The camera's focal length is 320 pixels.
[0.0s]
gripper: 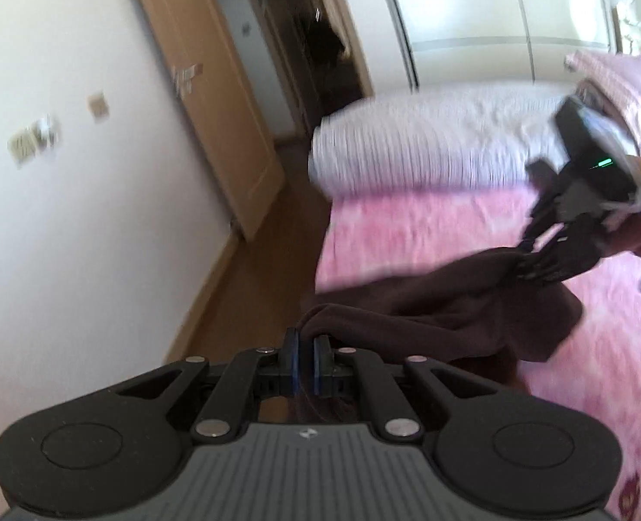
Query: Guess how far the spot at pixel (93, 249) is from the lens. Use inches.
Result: Estimated at 35.0 inches.
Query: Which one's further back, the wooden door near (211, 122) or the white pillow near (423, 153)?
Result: The wooden door is the more distant one.
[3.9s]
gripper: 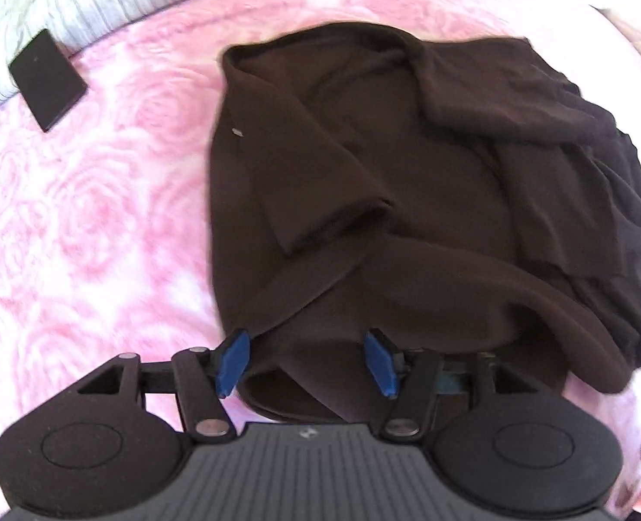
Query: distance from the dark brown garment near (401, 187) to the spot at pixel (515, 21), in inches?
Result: approx 18.1 inches
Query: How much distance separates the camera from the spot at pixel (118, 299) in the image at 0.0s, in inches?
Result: 38.1 inches.
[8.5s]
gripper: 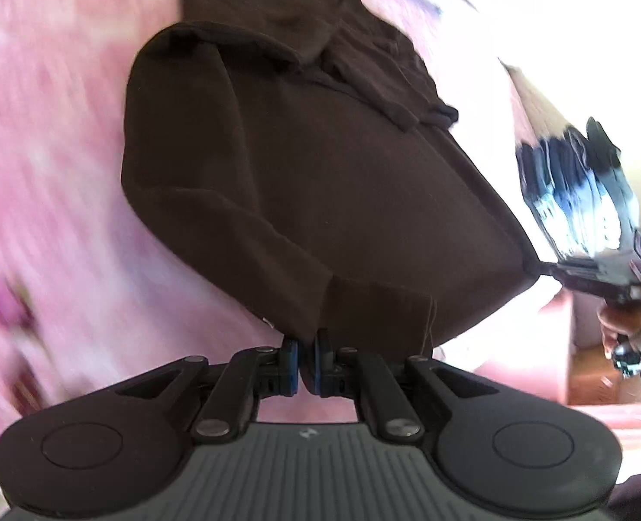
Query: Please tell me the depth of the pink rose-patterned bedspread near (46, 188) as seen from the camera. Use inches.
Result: The pink rose-patterned bedspread near (46, 188) sits about 6.0 inches away.
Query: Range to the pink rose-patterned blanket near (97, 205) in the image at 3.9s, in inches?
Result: I'd say 8.5 inches.
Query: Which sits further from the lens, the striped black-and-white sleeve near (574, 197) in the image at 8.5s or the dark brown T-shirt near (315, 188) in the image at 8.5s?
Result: The striped black-and-white sleeve.
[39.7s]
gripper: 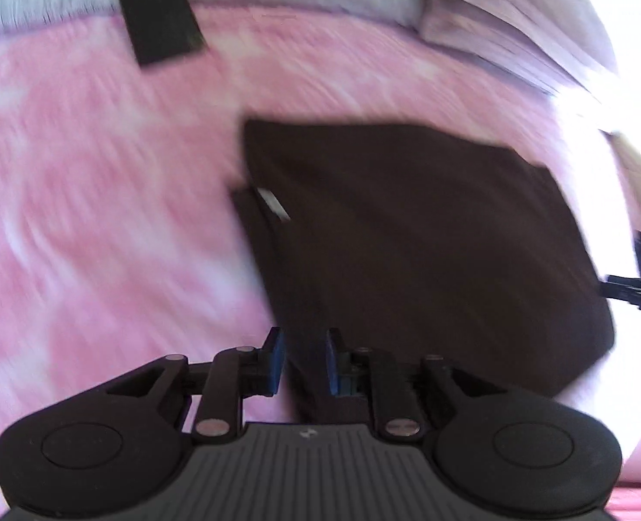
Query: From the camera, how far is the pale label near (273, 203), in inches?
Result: Somewhere near 8.8 inches.
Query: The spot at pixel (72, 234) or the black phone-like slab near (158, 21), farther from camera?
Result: the black phone-like slab near (158, 21)
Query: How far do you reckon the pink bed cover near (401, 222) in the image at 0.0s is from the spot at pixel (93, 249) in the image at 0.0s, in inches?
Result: About 37.9 inches apart.
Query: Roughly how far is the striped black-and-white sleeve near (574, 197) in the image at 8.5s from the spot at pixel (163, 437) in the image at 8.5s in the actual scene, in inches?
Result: Somewhere around 36.7 inches.
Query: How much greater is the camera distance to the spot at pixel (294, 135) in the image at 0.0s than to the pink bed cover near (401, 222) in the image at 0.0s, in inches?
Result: The spot at pixel (294, 135) in the image at 0.0s is farther by 94.0 inches.
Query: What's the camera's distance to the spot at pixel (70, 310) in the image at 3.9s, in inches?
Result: I'd estimate 7.4 inches.
